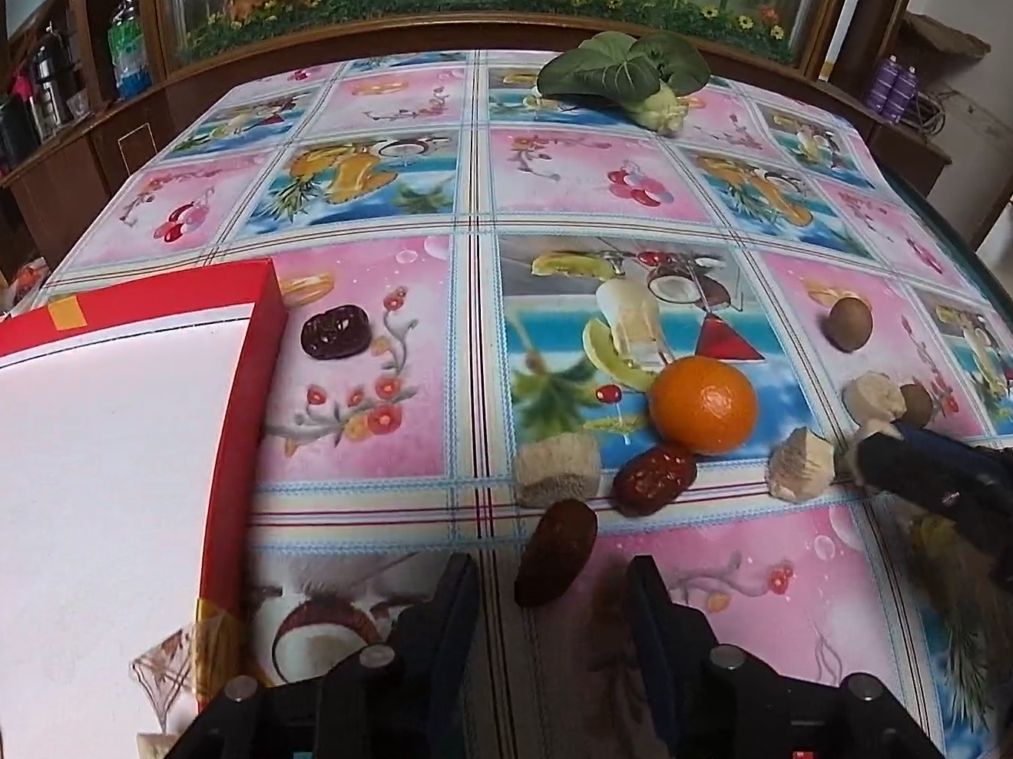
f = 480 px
Which side of centre would the orange seen at <700, 401> appear on in a copy of this photo wrongly mirrored left-to-right once, right or left? Left
If the right half of the photo were blacked out, could you still see the orange seen at <700, 401>? No
